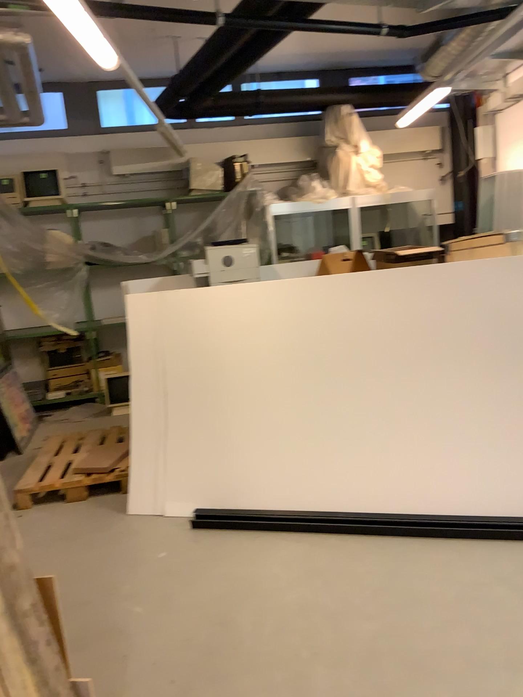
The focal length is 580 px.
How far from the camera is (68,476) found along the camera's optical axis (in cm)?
395

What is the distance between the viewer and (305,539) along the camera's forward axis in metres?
3.09

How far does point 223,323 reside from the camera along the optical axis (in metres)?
3.54

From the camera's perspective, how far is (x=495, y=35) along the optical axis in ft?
12.5

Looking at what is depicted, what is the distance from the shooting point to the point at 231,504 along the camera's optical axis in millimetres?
3475

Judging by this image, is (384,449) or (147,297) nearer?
(384,449)

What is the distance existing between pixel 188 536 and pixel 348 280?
5.57 ft

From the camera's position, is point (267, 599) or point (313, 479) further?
point (313, 479)

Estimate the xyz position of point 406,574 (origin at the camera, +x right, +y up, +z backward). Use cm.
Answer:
(67, -108, -266)

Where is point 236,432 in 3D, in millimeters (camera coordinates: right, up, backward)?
(-141, -557, -3502)

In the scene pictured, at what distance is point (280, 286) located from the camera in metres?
3.42

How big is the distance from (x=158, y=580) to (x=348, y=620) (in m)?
0.96

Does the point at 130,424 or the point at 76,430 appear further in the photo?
the point at 76,430

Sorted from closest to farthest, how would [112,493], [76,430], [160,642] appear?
1. [160,642]
2. [112,493]
3. [76,430]

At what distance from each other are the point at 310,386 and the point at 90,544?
5.00ft

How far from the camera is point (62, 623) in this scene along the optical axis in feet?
8.20

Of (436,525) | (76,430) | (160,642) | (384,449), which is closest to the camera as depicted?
(160,642)

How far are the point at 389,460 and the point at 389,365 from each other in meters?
0.53

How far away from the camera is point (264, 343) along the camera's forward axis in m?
3.46

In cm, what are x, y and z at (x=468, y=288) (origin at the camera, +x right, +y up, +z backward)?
(110, 27, -304)

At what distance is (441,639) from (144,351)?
2313mm

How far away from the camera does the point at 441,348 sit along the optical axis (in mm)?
3127

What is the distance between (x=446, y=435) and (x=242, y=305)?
1382 millimetres
